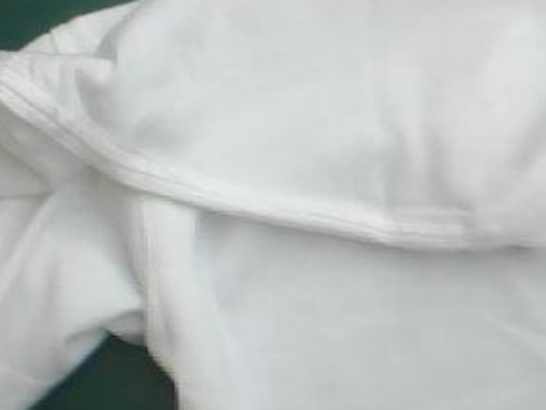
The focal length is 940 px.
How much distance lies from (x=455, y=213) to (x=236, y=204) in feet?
0.237

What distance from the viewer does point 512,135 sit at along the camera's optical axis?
331 millimetres

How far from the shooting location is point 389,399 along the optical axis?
1.021ft

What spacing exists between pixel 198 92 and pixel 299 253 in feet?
0.210

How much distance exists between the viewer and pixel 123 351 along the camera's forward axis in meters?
0.309

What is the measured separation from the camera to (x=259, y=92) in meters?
0.325

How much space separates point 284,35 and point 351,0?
1.03 inches

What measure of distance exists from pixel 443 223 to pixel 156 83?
0.106 metres

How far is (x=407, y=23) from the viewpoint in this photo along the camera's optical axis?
0.334 m

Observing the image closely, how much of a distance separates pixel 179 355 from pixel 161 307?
1.7 centimetres

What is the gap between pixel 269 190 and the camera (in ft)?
1.049

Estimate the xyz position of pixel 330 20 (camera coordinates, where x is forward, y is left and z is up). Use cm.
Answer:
(33.3, -1.9, 6.3)

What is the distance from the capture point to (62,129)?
11.90 inches

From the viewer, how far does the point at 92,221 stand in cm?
31.7

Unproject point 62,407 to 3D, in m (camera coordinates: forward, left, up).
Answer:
(0.302, 0.069, -0.066)

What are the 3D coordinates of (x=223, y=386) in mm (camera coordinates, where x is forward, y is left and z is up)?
(309, 16, -59)

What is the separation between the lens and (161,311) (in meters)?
0.314

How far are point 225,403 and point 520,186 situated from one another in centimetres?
12.1
